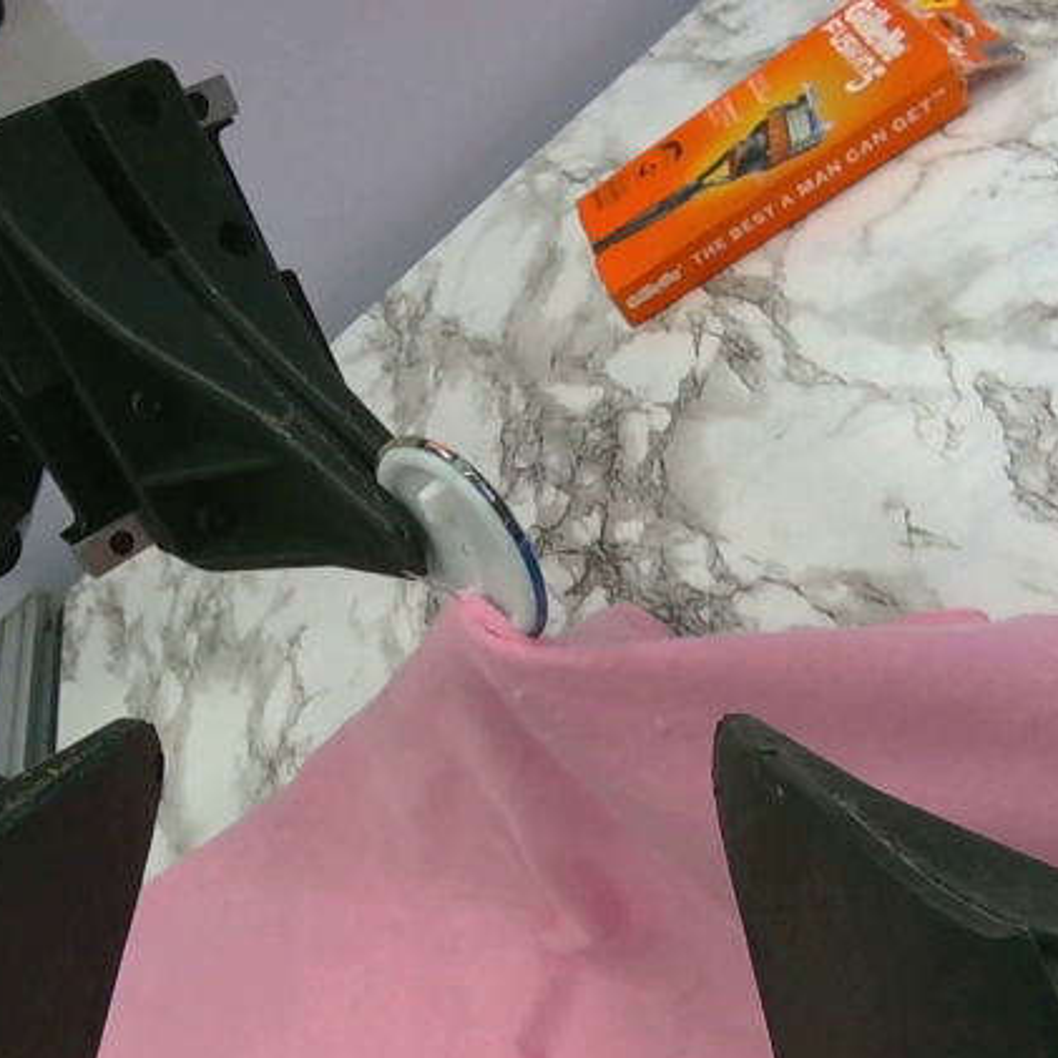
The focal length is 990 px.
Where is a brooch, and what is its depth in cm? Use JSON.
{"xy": [461, 534], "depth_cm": 17.0}
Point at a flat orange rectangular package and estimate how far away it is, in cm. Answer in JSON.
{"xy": [792, 106], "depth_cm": 47.5}
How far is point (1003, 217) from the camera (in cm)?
39.0
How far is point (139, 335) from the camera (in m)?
0.193
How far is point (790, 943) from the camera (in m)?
0.113
